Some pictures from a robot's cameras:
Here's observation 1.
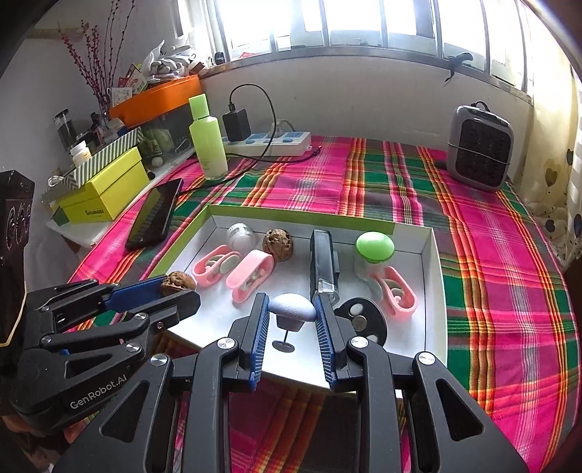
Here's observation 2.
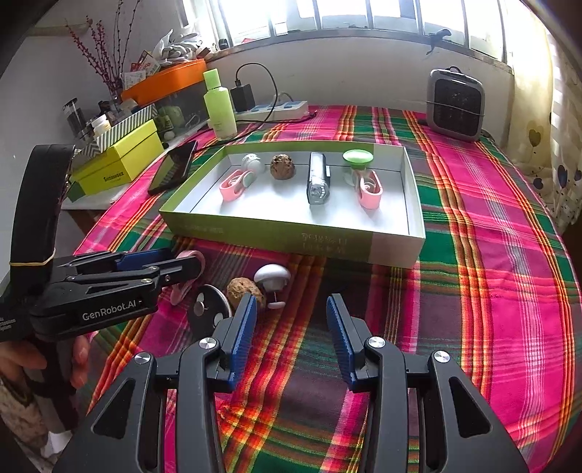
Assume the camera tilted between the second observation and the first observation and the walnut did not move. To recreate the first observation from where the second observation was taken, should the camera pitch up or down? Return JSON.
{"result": "up"}
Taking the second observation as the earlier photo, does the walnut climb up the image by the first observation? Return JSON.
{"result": "no"}
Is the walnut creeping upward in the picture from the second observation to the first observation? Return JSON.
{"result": "no"}
